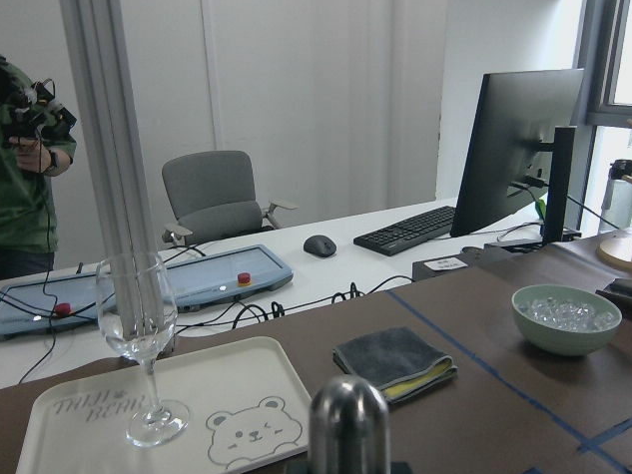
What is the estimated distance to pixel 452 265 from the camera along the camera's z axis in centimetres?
99.7

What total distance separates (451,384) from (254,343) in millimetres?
275

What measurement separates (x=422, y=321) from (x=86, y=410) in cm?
47.7

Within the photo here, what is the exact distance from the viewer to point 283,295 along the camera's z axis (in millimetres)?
1051

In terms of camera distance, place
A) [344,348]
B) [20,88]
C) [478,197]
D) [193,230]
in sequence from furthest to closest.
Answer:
1. [193,230]
2. [20,88]
3. [478,197]
4. [344,348]

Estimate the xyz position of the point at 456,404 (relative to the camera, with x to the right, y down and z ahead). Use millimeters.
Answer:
(165, 196, 542)

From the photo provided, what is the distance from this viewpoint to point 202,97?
2.502 metres

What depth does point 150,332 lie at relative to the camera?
1.528 ft

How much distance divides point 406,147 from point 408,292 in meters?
1.843

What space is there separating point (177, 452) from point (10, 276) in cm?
118.7

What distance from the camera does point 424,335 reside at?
0.683m

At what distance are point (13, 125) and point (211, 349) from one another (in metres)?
0.932

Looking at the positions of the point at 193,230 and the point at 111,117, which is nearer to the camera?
the point at 111,117

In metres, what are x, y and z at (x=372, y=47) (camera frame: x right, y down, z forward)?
(0.320, -1.067, 2.620)

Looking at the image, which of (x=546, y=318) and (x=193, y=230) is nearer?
(x=546, y=318)

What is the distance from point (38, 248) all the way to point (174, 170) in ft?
2.579

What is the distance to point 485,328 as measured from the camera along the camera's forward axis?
0.694 metres

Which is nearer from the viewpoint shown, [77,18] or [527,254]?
[77,18]

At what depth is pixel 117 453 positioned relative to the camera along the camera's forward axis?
489 mm

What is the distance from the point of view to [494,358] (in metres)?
0.623

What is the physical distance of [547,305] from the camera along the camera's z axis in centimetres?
66.1

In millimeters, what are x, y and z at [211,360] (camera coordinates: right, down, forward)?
(-145, 171, 640)

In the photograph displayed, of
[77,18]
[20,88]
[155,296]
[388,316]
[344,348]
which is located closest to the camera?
[155,296]
